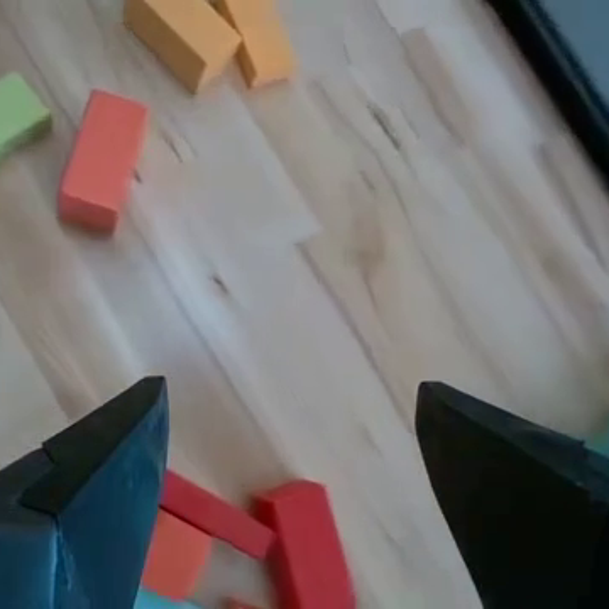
Question: The orange block at <93, 188> — left of the gripper or not?
Answer: yep

Question: How far does the hand have to reach forward to get level with the red block at <308, 565> in m? A rough figure will do.
Answer: 0.10

Question: What's the image-vertical offset of the red block at <308, 565> from the gripper's line in the wrist camera in m? A rough figure will do.
Answer: 0.14 down

